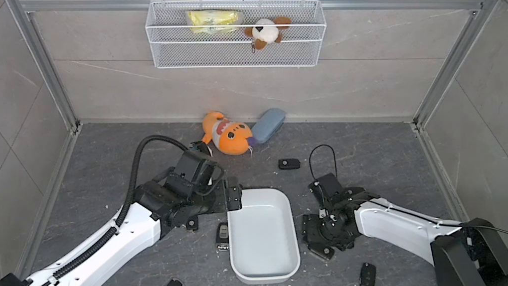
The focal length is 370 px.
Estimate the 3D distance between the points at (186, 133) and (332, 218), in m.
0.620
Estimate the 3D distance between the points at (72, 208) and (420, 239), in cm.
87.0
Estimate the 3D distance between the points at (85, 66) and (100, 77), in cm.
5.3
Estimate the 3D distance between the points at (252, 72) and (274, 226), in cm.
46.8
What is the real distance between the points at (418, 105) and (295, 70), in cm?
46.3
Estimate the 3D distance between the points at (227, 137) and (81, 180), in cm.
45.3
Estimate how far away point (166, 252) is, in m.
0.939
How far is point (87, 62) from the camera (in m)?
1.097
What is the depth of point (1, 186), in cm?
86.3
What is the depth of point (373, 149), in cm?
116.3
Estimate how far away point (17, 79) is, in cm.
96.6
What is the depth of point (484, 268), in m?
0.504
